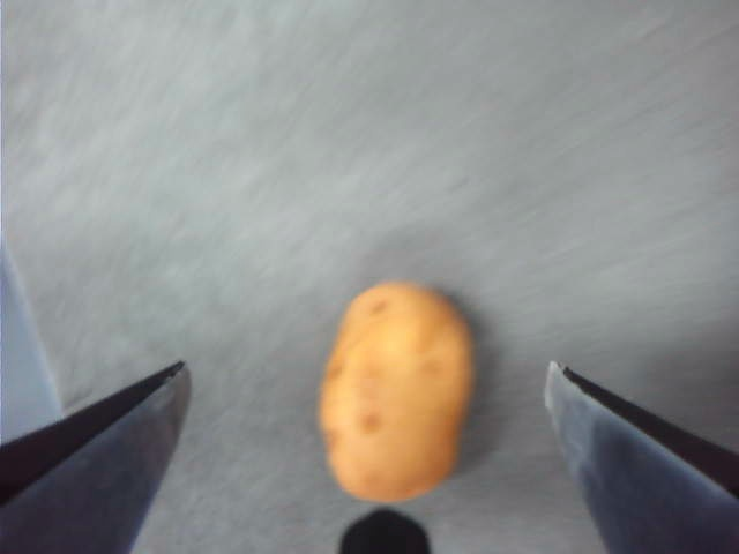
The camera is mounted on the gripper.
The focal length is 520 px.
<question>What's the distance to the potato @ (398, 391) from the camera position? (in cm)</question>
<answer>20</answer>
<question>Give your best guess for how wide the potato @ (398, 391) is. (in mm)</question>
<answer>61</answer>
